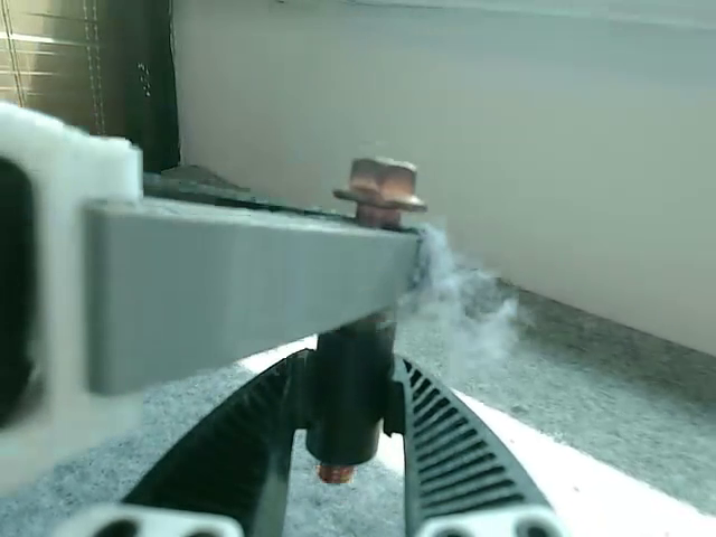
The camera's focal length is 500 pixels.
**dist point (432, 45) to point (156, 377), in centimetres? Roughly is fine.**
48

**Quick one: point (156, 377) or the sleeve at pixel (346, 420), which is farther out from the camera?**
sleeve at pixel (346, 420)

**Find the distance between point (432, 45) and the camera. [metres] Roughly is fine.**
0.47

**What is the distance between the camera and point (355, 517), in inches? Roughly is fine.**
10

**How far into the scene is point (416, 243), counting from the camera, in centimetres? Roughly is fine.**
11

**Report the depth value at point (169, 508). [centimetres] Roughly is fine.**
8

